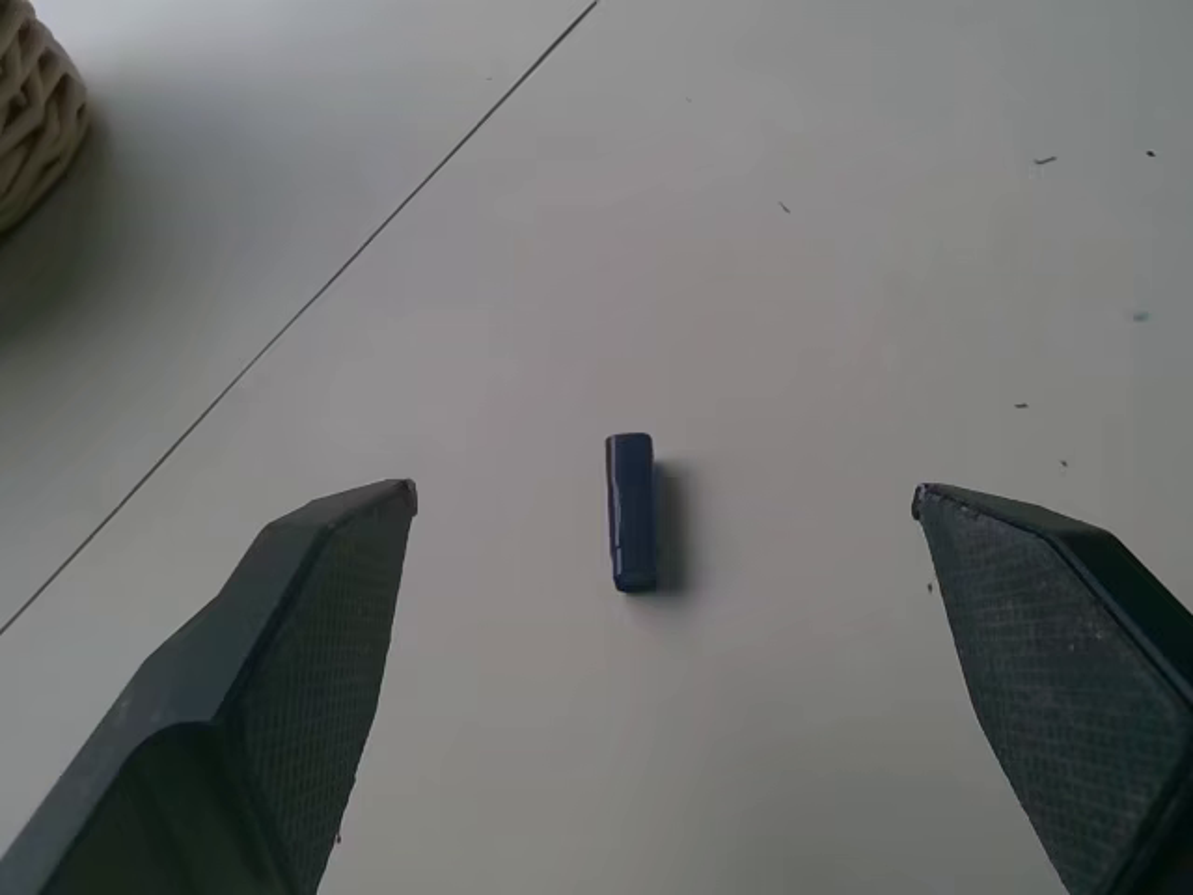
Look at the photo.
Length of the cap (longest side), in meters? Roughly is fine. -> 0.03
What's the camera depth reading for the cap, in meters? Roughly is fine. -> 0.15
